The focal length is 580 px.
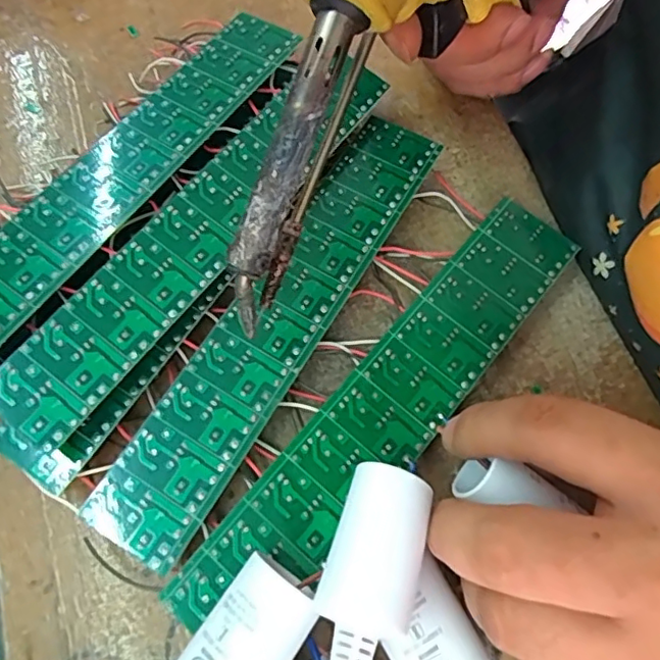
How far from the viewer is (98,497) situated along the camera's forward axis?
0.682ft

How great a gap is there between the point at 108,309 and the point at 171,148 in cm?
7.2

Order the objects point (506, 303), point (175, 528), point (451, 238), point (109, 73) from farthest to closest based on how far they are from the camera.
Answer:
1. point (109, 73)
2. point (451, 238)
3. point (506, 303)
4. point (175, 528)

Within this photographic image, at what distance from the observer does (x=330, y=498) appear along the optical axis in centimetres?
20.8

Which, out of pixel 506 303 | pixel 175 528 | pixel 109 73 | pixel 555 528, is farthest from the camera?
pixel 109 73

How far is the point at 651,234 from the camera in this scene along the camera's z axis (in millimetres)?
200

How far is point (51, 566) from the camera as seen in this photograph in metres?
0.21

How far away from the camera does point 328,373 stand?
237mm

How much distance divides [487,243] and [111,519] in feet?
0.58

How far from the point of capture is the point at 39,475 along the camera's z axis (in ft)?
0.69

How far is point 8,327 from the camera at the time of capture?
208 millimetres

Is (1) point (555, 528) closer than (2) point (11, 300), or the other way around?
(1) point (555, 528)

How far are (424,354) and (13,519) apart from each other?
16.5 cm

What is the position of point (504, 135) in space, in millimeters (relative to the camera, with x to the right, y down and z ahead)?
(87, -97, 277)

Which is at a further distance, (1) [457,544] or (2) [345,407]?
(2) [345,407]

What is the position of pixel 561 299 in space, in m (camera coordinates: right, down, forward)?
(0.101, -0.014, 0.247)

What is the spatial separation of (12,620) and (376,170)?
8.65 inches

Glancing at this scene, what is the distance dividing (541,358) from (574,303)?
30 mm

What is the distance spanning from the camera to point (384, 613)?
164mm

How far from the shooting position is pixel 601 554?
0.14m

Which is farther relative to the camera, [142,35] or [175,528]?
[142,35]

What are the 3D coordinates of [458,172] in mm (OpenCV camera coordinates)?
(62, -76, 269)

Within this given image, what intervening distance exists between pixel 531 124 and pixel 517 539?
0.21 meters
